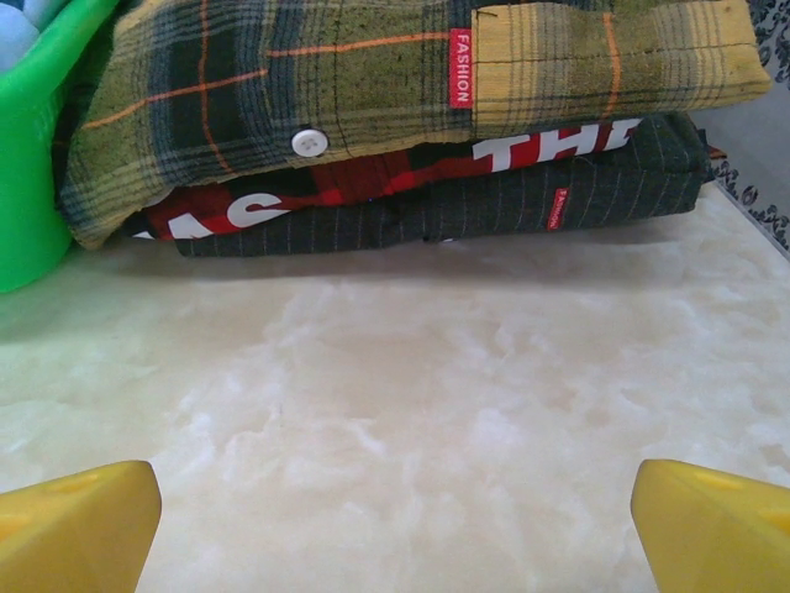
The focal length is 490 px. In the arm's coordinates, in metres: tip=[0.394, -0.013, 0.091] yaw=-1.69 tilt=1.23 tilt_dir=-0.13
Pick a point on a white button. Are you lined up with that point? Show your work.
White button: pixel (311, 142)
Spot straight below the gripper: below the picture
Offset right in the picture ≈ -0.030 m
Offset up in the picture ≈ 0.120 m
Picture right, in the arm's axes = (cos(yaw), sin(yaw)) = (cos(-1.69), sin(-1.69)) = (-0.119, -0.993)
Picture up, in the arm's axes = (-sin(yaw), cos(yaw)) = (0.993, -0.119)
Move = offset right * picture right + offset up * picture up = -0.030 * (-0.119, -0.993) + 0.120 * (0.993, -0.119) = (0.123, 0.016) m
New position = tip + move = (0.394, -0.013) + (0.123, 0.016) = (0.517, 0.003) m
Length of the move = sqrt(0.123^2 + 0.016^2) = 0.124 m
Lined up (within 0.02 m)? 0.124 >= 0.02, so no
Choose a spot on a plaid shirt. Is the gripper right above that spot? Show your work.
Plaid shirt: pixel (210, 85)
Spot straight below the gripper: below the picture
Offset right in the picture ≈ -0.066 m
Offset up in the picture ≈ 0.135 m
Picture right, in the arm's axes = (cos(yaw), sin(yaw)) = (cos(-1.69), sin(-1.69)) = (-0.119, -0.993)
Picture up, in the arm's axes = (-sin(yaw), cos(yaw)) = (0.993, -0.119)
Move = offset right * picture right + offset up * picture up = -0.066 * (-0.119, -0.993) + 0.135 * (0.993, -0.119) = (0.142, 0.049) m
New position = tip + move = (0.394, -0.013) + (0.142, 0.049) = (0.536, 0.036) m
Length of the move = sqrt(0.142^2 + 0.049^2) = 0.150 m
Lined up (within 0.02 m)? 0.150 >= 0.02, so no
